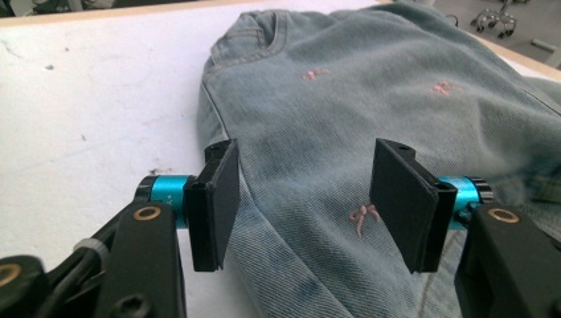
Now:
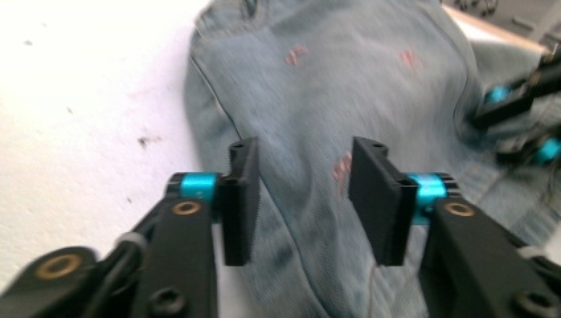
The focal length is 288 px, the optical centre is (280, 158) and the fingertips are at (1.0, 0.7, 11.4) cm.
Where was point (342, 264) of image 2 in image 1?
out of view
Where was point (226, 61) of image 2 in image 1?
[236, 89]
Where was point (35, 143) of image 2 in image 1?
[46, 172]
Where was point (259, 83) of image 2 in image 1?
[271, 104]
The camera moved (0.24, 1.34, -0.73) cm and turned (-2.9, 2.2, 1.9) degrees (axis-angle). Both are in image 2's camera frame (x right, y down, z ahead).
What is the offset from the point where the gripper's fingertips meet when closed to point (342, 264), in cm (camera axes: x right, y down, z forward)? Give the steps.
Match in image 1: out of view, so can't triangulate
Estimated depth: about 12.3 cm
Right of the camera = (x - centre x) * depth / focal length = (342 - 280) * 12.3 / 288 = 2.6 cm
Down from the camera = (y - centre y) * depth / focal length = (264 - 158) * 12.3 / 288 = 4.5 cm
From the fingertips = (right, down, depth) - fingertips = (2.6, 4.5, 12.3) - (1.0, 0.7, 11.4) = (1.6, 3.8, 0.9) cm
If I closed now, would that point be between the fingertips? no
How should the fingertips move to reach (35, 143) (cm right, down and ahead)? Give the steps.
Match in image 1: (46, 172)
Lens distortion: small
Without the rotation = (46, 172) rotated by (2.9, -2.2, -1.9) degrees = (28, 166)
Parallax in y = 166 - 143 = 23 px
Pixels from centre = 166 - 158 = 8 px
Depth = (focal length * move down - pixels from centre * move ahead) / parallax = (288 * 1.34 - 8 * (-0.73)) / 23 = (385.92 - (-5.84)) / 23 = 391.76 / 23 = 17.0 cm
Right of the camera: about -14.7 cm
Down from the camera: about -0.9 cm
From the fingertips = (right, down, depth) - fingertips = (-14.7, -0.9, 17.0) - (1.0, 0.7, 11.4) = (-15.7, -1.6, 5.6) cm
If I closed now, would that point be between the fingertips? no
